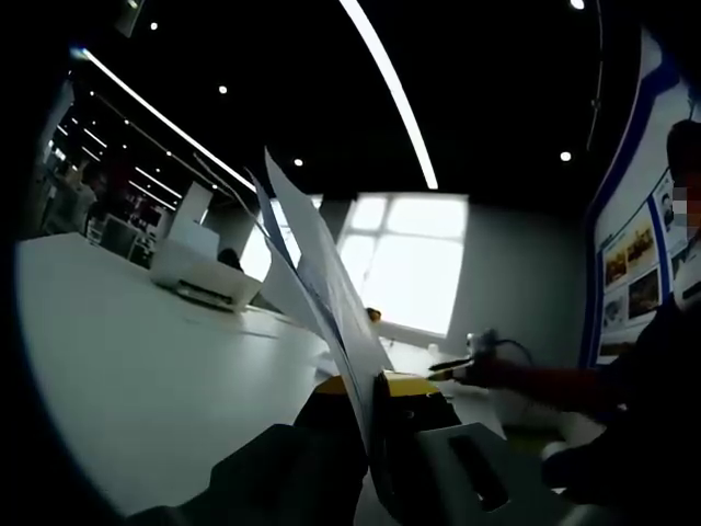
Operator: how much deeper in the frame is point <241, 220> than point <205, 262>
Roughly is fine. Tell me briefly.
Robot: 410 centimetres, approximately.
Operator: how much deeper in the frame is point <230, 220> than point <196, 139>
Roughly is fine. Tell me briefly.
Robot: 243 centimetres, approximately.
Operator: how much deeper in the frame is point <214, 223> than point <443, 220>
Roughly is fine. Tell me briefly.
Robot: 263 centimetres, approximately.
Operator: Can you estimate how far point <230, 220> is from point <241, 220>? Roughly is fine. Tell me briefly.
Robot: I'd say 56 centimetres.
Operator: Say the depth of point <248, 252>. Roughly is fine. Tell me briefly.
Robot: Estimated at 412 centimetres.
